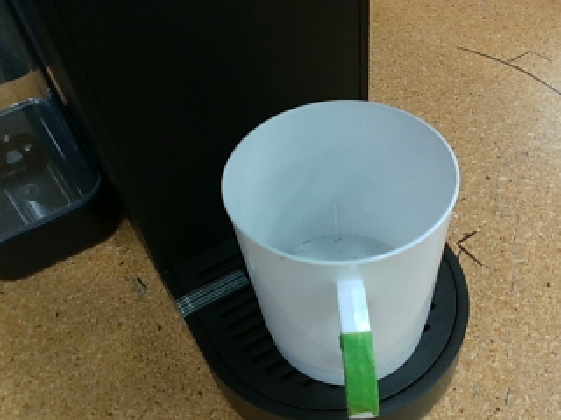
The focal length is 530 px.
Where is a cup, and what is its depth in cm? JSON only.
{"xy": [342, 188], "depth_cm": 21.6}
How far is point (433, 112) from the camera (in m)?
0.355
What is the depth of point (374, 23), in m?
0.439
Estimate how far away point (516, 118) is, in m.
0.344
